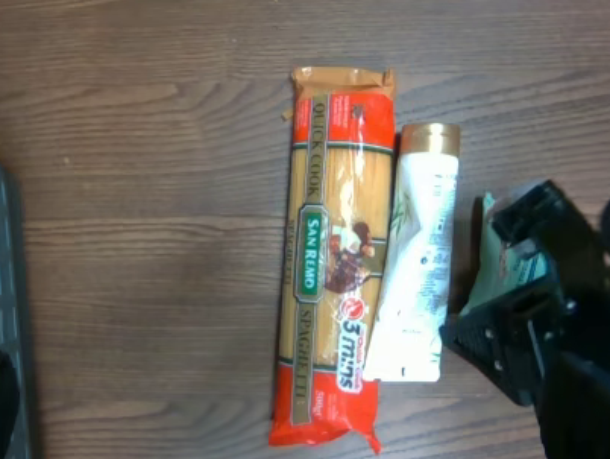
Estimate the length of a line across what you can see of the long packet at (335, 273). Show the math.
Actual size ≈ 30.8 cm
Endpoints: (324, 441), (349, 69)
Size in pixels = √((349 − 324)² + (441 − 69)²) = 373 px
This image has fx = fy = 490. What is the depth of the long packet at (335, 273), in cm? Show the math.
Depth = focal length × actual size ÷ size in pixels = 490 × 30.8 ÷ 373 = 40.5 cm
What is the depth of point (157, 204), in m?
0.449
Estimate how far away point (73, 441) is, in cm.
43.7
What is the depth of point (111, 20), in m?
0.466
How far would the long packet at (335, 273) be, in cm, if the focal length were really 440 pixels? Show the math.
Depth = focal length × actual size ÷ size in pixels = 440 × 30.8 ÷ 373 = 36.3 cm
